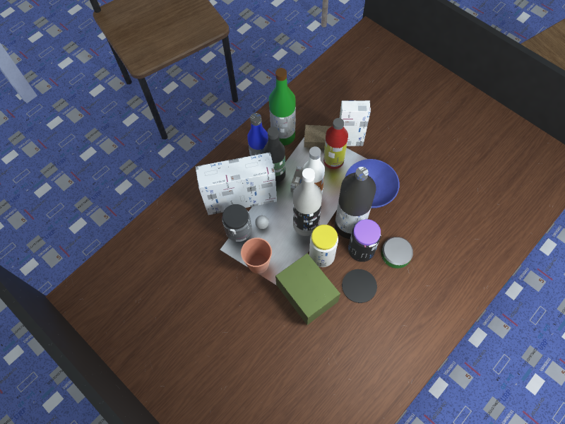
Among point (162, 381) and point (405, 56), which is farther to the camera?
point (405, 56)

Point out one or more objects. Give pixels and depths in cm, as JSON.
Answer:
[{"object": "bottle", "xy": [335, 145], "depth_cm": 150.8}, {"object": "ball", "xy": [261, 222], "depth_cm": 151.8}, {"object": "box", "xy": [307, 288], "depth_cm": 138.9}]

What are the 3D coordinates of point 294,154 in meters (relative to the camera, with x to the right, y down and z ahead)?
(0.036, -0.178, 1.656)

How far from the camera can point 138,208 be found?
2320mm

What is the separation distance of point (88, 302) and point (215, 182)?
486 millimetres

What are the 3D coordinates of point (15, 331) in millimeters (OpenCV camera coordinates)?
(-1052, 471, 2102)

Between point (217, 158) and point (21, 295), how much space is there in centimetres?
70.3

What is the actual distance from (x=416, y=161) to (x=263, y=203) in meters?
0.49

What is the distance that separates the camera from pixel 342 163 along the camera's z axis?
162.8cm

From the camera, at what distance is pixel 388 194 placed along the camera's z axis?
1571mm

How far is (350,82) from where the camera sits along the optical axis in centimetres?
177.2

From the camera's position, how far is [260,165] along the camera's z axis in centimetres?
144.1

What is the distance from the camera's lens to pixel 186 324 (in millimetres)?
1439

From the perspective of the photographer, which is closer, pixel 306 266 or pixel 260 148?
pixel 306 266

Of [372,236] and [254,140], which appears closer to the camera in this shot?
[372,236]

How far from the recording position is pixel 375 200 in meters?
1.58

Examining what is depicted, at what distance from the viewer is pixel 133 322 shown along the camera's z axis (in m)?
1.44

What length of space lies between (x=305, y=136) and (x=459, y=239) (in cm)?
54.7
